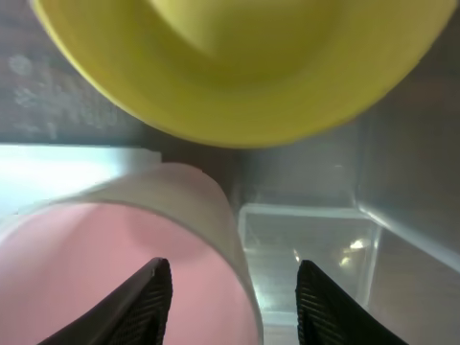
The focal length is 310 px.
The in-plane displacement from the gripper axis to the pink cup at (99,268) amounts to 6 cm left and 3 cm down.
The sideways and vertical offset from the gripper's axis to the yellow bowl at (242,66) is 1 cm right and 6 cm up.
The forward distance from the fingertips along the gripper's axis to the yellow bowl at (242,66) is 8 cm.
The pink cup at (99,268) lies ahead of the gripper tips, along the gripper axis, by 4 cm.
